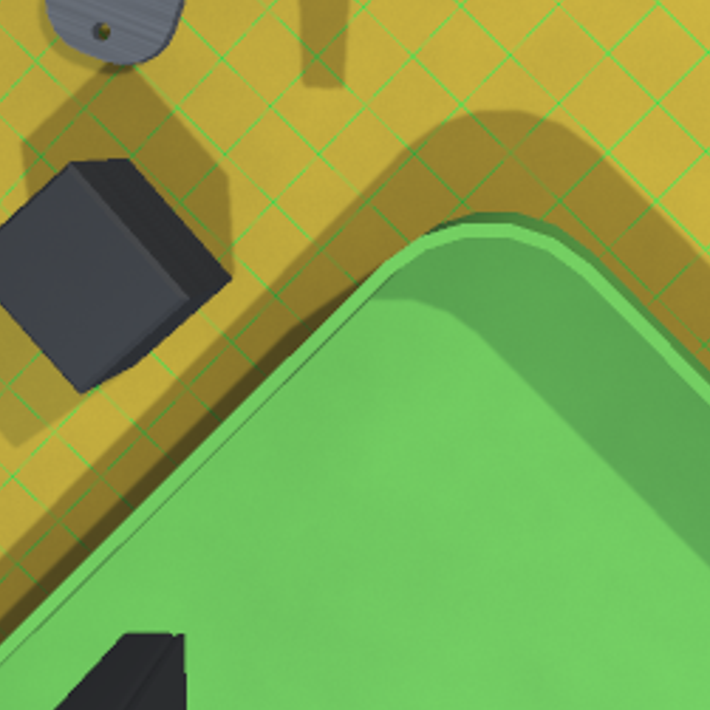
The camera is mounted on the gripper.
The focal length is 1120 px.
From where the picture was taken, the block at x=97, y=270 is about 0.220 m away.
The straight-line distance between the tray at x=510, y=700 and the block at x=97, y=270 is 0.127 m.
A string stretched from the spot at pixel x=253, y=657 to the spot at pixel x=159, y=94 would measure 0.125 m.
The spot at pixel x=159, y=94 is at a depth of 0.241 m.
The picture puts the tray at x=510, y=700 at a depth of 0.250 m.
